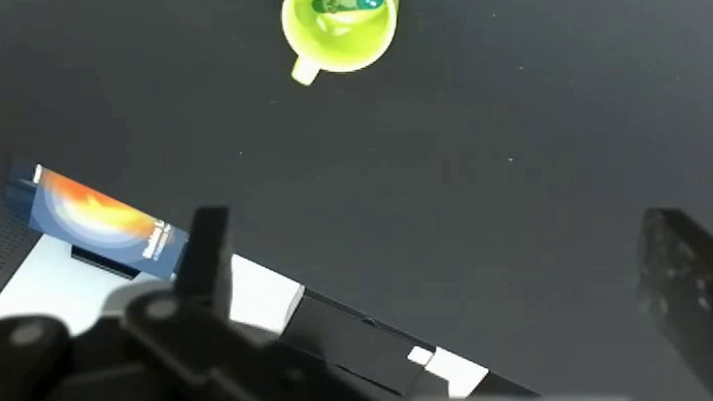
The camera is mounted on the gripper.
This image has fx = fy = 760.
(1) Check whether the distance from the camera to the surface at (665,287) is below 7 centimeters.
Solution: No
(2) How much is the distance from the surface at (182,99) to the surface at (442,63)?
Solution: 25.4 centimeters
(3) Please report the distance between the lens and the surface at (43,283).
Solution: 120.2 centimeters
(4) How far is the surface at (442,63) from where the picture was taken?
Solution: 67.9 centimeters
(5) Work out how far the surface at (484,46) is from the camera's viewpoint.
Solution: 66.5 centimeters
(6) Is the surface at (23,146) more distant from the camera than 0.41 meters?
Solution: Yes
